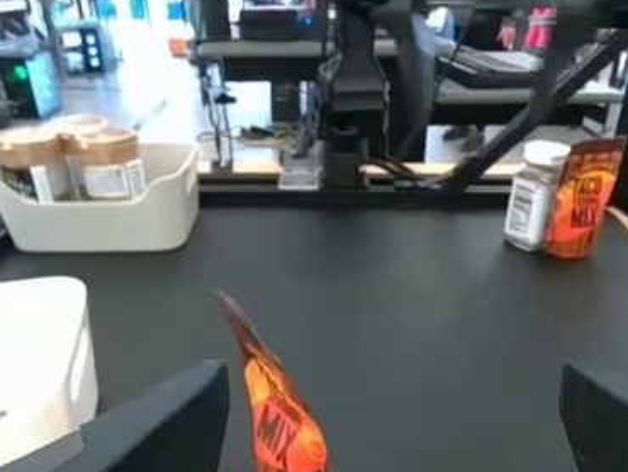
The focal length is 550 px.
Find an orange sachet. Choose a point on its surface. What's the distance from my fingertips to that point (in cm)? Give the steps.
Where the fingertips would meet: at (395, 395), depth ≈ 11.0 cm
Orange sachet: at (594, 160), depth ≈ 53.4 cm
Forward = object depth - fingertip depth = 53.4 - 11.0 = 42.4 cm
Right of the fingertips ≈ 23.5 cm
Down from the fingertips ≈ -15.4 cm
Distance = sqrt(forward^2 + right^2 + down^2) = sqrt(42.4^2 + 23.5^2 + (-15.4)^2) = 50.9 cm
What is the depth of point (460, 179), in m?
0.705
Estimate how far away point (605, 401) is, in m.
0.091
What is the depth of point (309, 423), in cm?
26.0
